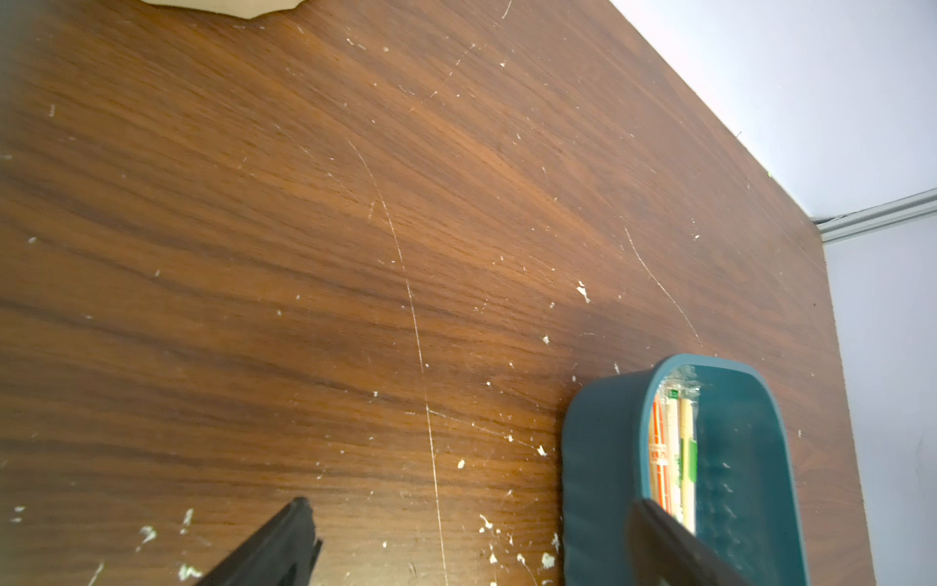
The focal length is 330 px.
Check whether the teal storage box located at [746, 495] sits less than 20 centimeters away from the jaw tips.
No
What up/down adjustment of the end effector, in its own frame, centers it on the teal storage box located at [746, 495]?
12.8 centimeters down
